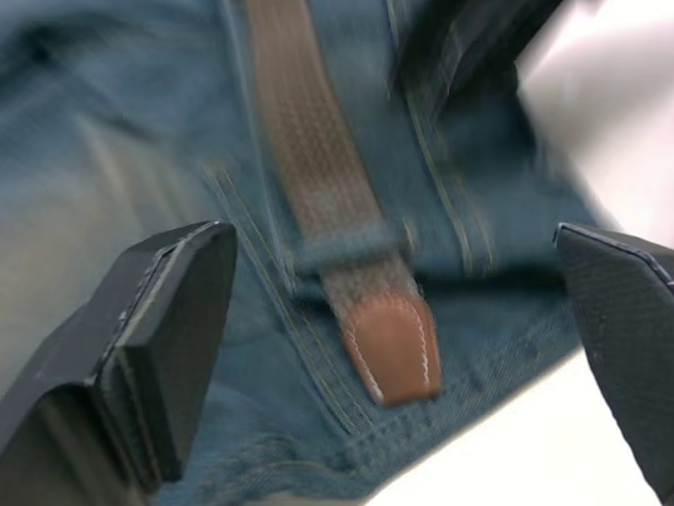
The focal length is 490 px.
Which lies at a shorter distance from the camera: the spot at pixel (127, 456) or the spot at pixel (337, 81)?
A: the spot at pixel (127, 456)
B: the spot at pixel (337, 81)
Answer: A
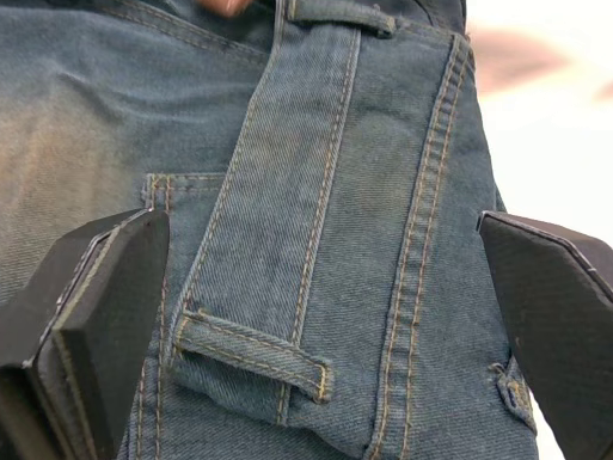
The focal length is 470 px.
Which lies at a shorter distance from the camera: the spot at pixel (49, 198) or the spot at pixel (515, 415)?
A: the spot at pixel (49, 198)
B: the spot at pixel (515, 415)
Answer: B
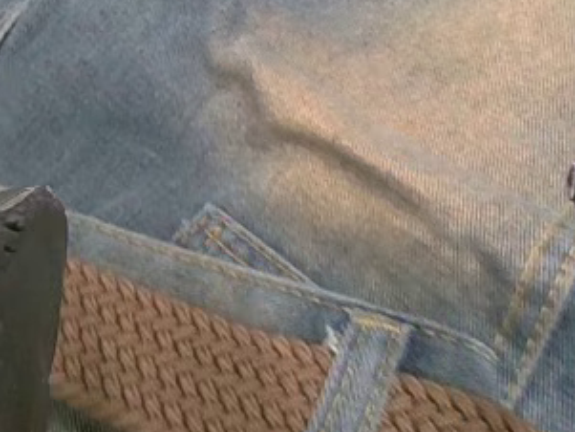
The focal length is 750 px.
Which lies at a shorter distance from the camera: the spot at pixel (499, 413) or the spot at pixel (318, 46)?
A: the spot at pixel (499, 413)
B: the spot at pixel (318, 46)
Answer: A
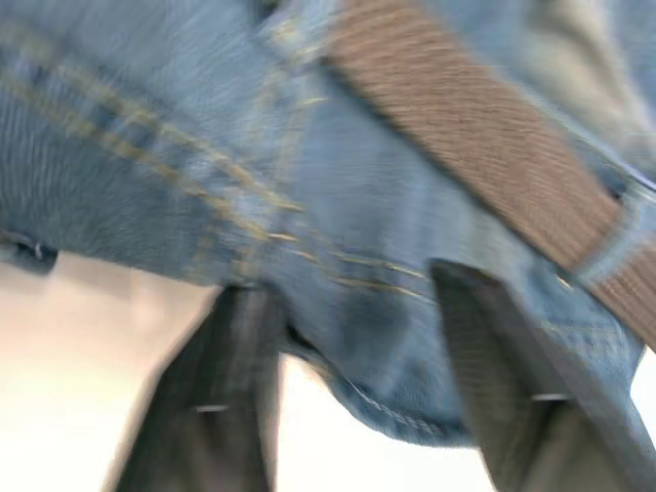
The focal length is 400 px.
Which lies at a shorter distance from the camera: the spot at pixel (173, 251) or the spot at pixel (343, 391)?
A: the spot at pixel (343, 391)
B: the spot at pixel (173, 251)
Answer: B
